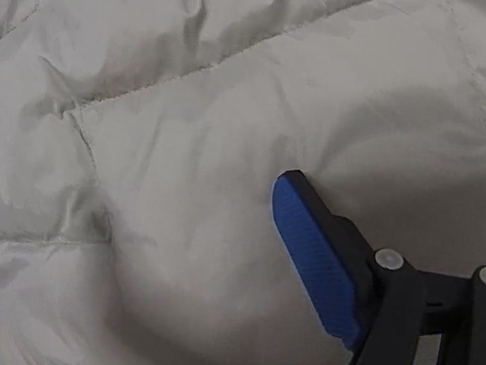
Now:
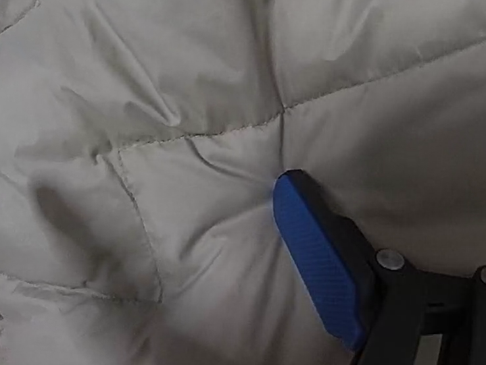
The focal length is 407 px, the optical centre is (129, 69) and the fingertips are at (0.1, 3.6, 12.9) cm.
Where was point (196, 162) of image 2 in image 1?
[165, 135]
